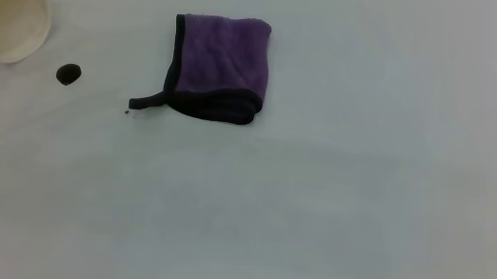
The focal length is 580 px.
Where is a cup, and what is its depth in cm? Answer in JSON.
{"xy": [0, 13], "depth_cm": 60.8}
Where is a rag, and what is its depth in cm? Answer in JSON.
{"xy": [216, 65], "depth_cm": 58.2}
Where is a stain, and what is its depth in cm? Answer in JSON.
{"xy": [68, 74], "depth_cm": 60.8}
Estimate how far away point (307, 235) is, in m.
0.505
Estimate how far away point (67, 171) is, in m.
0.548
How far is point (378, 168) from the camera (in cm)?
53.7
